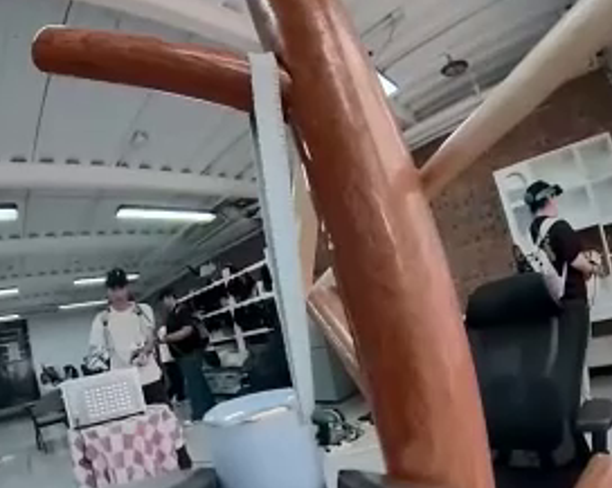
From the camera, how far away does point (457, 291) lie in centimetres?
330.7

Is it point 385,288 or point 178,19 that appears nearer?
point 385,288

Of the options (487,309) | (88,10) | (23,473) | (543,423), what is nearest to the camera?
(543,423)

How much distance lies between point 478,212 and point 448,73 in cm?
139.4

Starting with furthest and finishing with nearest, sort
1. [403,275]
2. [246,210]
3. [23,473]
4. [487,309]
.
[246,210] → [23,473] → [487,309] → [403,275]

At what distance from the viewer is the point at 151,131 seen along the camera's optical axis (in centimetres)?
281.1

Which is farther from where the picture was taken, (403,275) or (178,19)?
(178,19)

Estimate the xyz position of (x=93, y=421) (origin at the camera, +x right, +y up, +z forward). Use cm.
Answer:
(-115.6, -93.8, 147.2)

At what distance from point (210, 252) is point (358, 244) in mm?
5410

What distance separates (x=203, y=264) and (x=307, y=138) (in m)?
5.485

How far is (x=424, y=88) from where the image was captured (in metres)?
3.207

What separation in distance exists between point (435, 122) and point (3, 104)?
140.17 inches

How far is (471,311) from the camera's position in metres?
1.239

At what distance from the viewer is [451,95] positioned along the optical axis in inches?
133.85

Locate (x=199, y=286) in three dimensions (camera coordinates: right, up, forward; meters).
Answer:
(-1.729, -0.670, 5.295)

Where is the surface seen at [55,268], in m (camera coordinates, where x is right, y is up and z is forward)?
(-4.102, -0.284, 4.746)

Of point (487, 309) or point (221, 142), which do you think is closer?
point (487, 309)

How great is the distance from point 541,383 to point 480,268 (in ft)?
7.806

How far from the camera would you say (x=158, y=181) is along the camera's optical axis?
3.454m

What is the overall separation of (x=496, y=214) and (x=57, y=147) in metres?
3.996

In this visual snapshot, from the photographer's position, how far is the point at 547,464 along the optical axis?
0.884 metres

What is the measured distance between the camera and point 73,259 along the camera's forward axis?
4.749 metres

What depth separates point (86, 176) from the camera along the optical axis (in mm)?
2909
